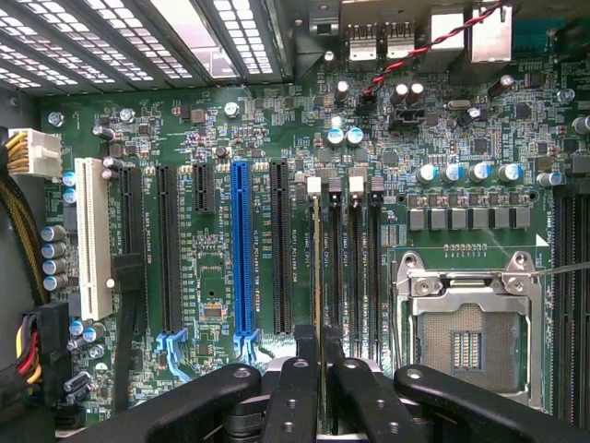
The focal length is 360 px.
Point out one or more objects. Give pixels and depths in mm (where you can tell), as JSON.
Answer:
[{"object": "green motherboard", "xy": [213, 149], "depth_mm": 198}, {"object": "ram", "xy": [318, 268]}, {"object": "processor socket", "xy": [470, 337], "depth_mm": 189}]

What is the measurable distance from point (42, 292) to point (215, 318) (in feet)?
0.328

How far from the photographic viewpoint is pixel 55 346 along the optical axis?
19.4 centimetres

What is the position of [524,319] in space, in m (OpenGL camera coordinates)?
(0.120, -0.049, -0.187)

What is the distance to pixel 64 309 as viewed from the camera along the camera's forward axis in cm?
20.3

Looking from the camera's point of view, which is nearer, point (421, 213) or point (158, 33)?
point (158, 33)

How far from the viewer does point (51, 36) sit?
0.138 m

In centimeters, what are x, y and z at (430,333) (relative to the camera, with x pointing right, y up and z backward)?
(7.2, -5.7, -19.0)

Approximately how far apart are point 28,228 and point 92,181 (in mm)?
46

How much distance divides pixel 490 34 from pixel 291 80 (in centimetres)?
9.5

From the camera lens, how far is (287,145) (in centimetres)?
19.6

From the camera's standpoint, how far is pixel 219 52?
15.8cm

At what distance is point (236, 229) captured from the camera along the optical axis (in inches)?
7.61

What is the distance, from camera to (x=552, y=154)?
0.607 feet

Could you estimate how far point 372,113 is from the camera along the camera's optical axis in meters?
0.192

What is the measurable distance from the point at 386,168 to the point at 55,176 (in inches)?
7.16
